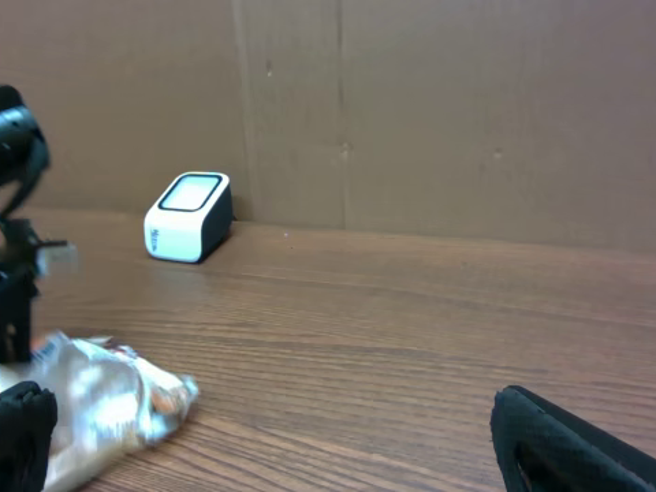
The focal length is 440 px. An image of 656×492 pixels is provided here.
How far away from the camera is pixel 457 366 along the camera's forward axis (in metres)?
0.39

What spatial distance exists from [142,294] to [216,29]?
37.5cm

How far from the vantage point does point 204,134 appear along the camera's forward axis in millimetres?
667

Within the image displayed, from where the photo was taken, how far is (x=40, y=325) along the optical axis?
447 mm

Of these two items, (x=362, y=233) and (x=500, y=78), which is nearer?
(x=500, y=78)

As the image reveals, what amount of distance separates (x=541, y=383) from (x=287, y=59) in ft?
1.56

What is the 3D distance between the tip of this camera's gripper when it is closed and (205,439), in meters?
0.26

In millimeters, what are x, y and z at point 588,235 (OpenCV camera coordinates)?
(319, -13, 581)

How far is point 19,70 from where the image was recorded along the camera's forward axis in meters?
0.72

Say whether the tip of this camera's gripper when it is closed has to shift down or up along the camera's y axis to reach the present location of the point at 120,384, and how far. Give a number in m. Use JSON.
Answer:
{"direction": "down", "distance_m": 0.063}

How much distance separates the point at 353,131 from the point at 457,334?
30.6cm

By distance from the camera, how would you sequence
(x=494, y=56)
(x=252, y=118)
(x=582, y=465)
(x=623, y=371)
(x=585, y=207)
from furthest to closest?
(x=252, y=118) → (x=585, y=207) → (x=494, y=56) → (x=623, y=371) → (x=582, y=465)

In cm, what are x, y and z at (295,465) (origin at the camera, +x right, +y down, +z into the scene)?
(-2.2, 14.8, 29.8)

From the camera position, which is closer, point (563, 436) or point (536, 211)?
point (563, 436)

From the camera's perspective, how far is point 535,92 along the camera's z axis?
1.745ft

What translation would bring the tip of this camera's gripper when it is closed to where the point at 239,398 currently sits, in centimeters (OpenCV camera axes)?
(-6.2, 8.9, 25.9)

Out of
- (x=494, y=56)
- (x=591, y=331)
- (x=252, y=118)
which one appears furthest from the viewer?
(x=252, y=118)

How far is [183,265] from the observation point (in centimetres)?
56.8

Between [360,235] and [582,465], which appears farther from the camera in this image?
[360,235]

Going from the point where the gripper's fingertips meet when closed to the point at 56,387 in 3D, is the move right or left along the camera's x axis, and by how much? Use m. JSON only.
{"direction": "left", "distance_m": 0.170}

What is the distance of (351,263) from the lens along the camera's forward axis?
566 mm

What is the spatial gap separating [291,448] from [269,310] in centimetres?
18.0

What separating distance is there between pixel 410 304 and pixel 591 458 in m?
0.41

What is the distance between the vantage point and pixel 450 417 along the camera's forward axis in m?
0.34

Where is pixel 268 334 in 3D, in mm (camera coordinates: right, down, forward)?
(-59, 86, 432)

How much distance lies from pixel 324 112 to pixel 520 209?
0.927 feet

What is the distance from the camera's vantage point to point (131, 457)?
11.82 inches
